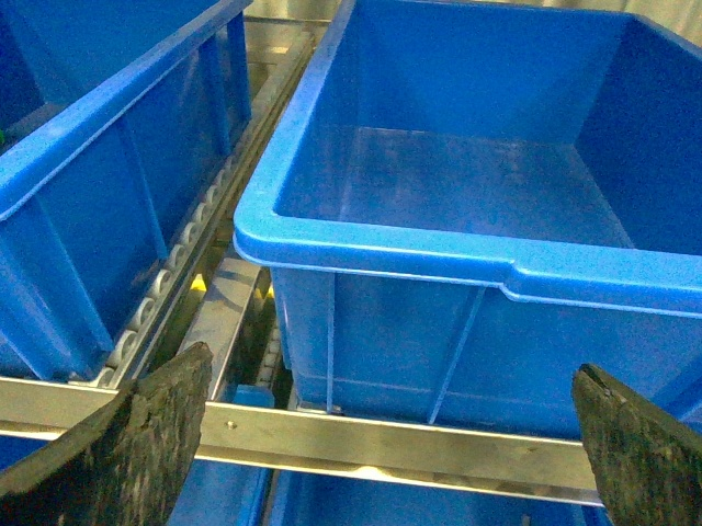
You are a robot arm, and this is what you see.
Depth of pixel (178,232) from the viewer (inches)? 16.5 in.
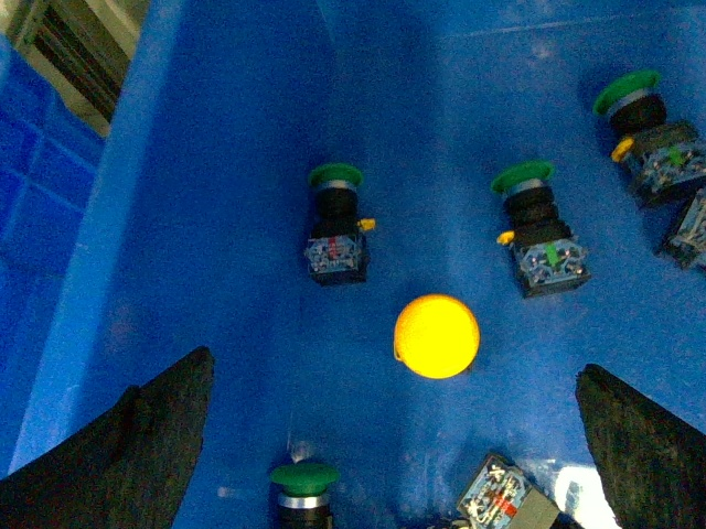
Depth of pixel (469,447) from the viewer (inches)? 10.0 in.
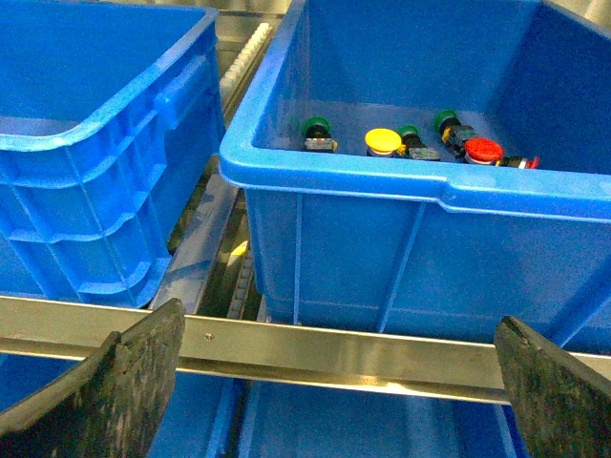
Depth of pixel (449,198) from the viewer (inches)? 7.1 in.
